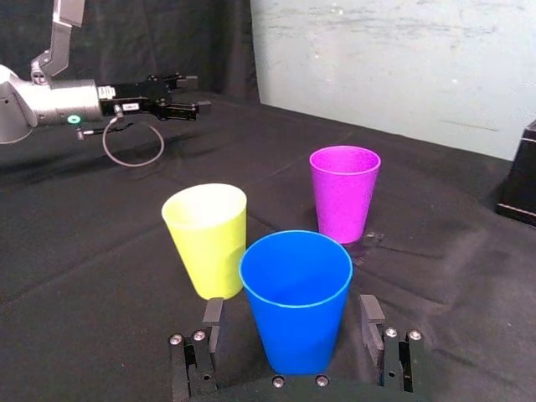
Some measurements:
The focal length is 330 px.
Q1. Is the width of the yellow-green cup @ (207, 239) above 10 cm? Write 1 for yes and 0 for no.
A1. 0

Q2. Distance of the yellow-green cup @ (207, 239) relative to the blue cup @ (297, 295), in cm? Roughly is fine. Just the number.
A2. 7

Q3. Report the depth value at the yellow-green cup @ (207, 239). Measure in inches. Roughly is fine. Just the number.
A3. 9

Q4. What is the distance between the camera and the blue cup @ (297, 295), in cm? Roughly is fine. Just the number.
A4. 23

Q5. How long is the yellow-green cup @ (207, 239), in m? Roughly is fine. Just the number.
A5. 0.10

